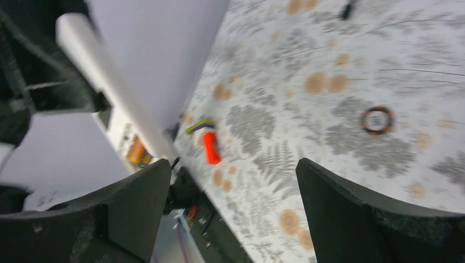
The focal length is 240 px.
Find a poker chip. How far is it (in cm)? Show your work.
Pixel: (376, 117)
Edges: (377, 106), (377, 134)
Span in pixels = 134 − 106 = 28 px
Real span ≈ 3.8 cm
Depth = focal length × real span / span in pixels = 240 × 3.8 / 28 = 32.6 cm
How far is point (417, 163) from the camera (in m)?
0.278
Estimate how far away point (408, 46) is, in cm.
30.5
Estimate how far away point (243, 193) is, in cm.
48.9
